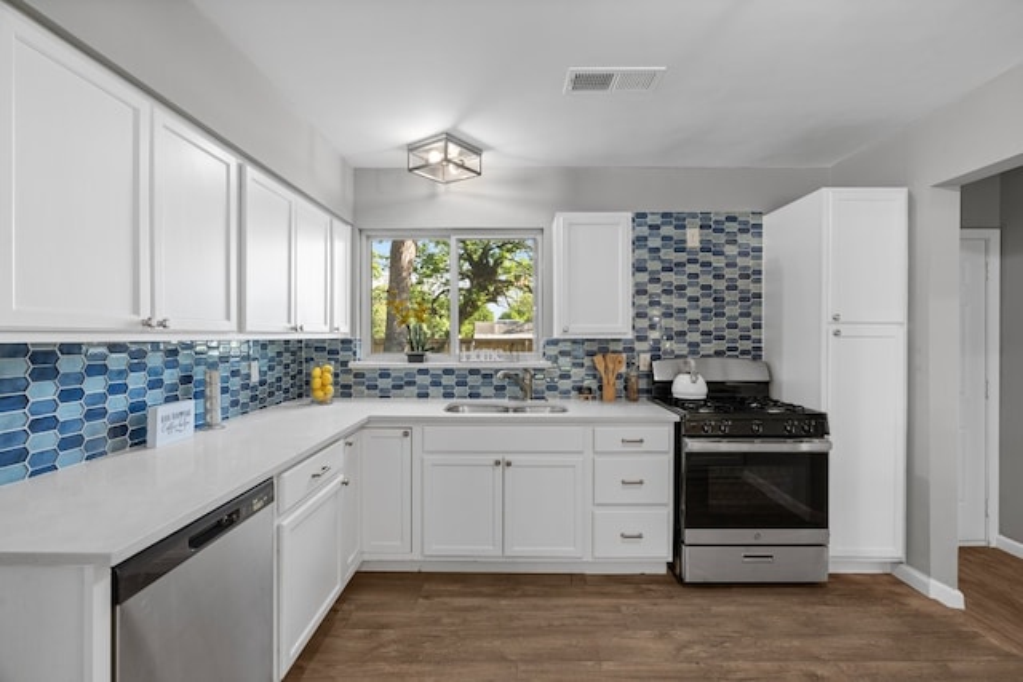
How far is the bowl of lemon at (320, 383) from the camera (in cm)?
338.3
